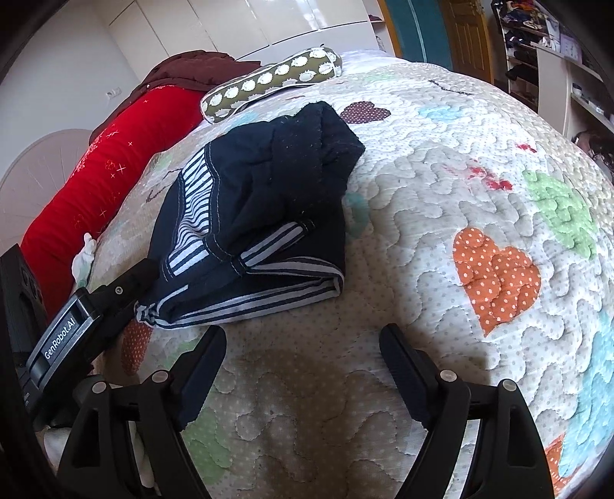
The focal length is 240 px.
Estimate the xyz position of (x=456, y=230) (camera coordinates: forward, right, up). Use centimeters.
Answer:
(11.6, 9.0, 2.0)

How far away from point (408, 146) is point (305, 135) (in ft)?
0.338

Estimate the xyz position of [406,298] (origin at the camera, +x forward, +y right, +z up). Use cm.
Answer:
(11.1, 5.2, -1.7)

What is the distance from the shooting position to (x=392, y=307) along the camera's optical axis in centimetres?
11.1

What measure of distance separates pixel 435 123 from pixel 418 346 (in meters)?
0.225

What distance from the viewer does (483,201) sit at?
4.73 inches

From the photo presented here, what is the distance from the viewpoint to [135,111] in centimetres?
46.7

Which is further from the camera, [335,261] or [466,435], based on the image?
[335,261]

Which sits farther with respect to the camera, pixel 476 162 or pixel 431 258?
pixel 476 162

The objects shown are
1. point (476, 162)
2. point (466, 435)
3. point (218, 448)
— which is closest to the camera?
point (466, 435)

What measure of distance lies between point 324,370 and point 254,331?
0.160ft

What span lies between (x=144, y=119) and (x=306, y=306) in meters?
0.753

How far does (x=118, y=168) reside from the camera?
435mm

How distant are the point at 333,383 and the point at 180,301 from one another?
0.109m

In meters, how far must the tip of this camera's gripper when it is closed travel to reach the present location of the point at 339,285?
0.033

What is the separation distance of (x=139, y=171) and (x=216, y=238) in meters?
0.627

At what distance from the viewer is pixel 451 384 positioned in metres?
0.061

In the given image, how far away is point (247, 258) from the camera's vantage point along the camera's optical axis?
13.2 centimetres

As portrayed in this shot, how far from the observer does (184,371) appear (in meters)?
0.073

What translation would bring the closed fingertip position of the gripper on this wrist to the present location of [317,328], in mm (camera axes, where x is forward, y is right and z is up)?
(-10, 6, 3)

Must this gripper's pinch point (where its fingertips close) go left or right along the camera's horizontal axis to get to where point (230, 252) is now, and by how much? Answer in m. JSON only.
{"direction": "left", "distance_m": 0.040}

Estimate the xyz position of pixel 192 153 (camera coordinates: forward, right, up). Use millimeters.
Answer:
(438, -244, 244)

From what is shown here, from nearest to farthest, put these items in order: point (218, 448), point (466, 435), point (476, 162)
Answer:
point (466, 435), point (218, 448), point (476, 162)

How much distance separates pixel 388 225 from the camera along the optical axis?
0.452 ft

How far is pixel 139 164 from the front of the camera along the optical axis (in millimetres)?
502

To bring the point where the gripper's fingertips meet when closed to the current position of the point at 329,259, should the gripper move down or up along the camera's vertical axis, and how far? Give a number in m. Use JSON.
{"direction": "up", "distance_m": 0.039}

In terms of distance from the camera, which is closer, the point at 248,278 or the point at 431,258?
the point at 431,258
